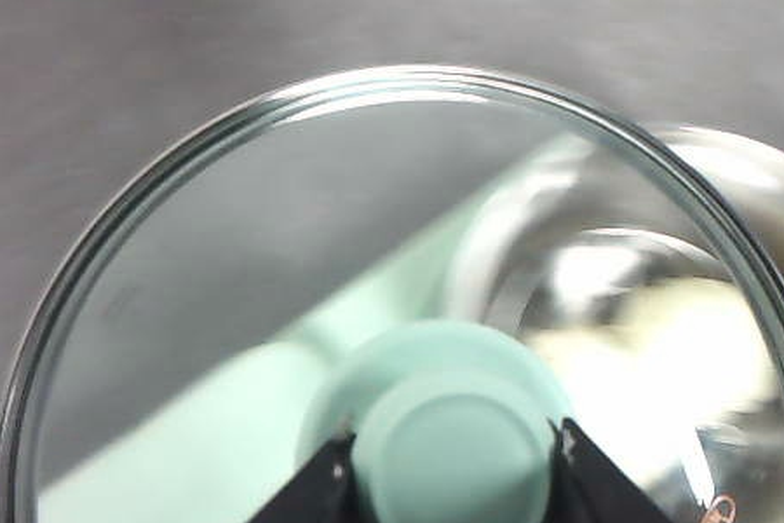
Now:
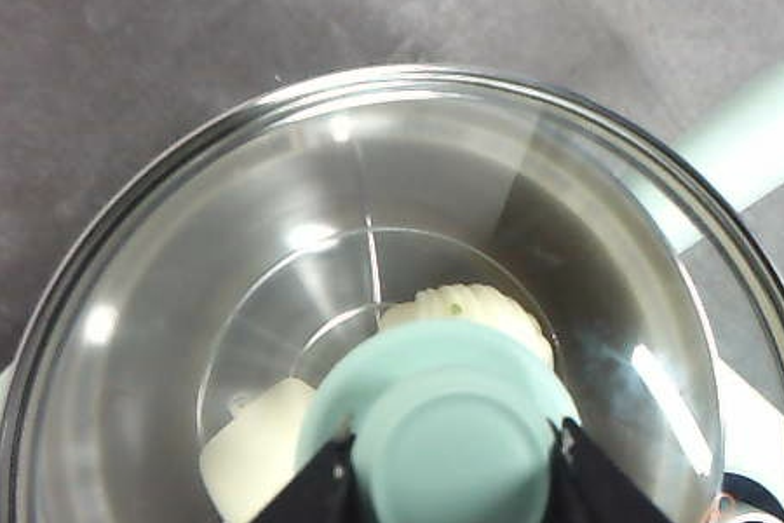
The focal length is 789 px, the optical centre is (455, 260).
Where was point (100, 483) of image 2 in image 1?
hidden
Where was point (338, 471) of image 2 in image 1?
on the gripper
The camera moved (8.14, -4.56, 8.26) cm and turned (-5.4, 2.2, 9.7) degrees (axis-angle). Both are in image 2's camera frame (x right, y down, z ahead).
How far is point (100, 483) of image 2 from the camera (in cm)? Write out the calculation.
Match in image 1: hidden, so can't triangulate
Depth ~ 18.2 cm
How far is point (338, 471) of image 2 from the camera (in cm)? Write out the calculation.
Match in image 1: it moves with the camera, so can't triangulate
Depth ~ 10.5 cm
